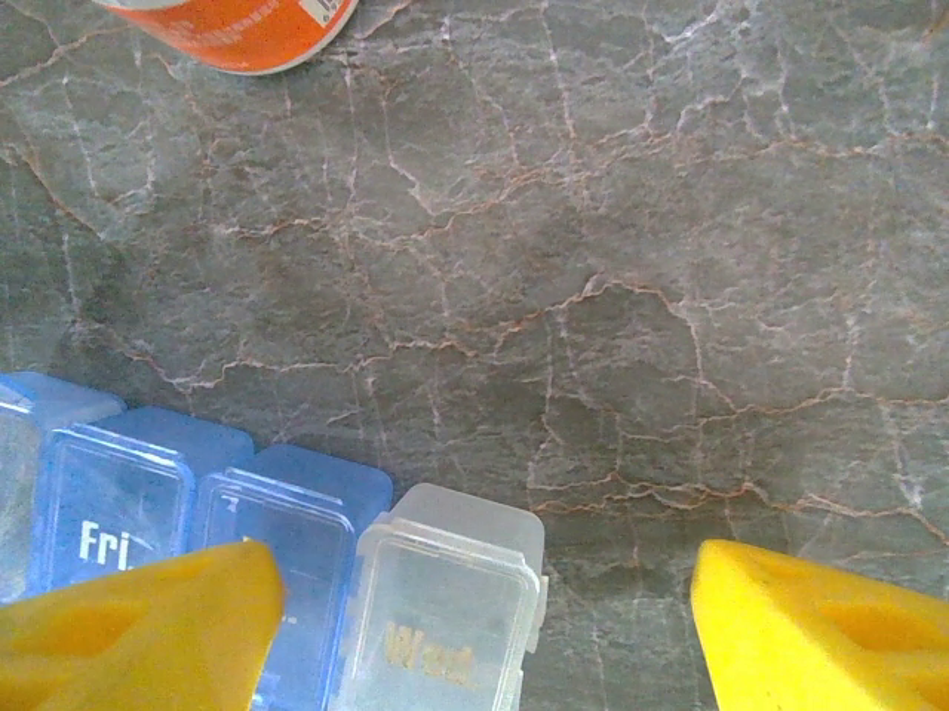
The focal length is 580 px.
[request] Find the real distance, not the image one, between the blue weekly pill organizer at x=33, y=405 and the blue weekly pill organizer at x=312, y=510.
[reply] 0.058 m
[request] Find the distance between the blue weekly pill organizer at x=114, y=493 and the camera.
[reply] 0.100 m
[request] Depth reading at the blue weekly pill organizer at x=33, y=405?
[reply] 0.106 m
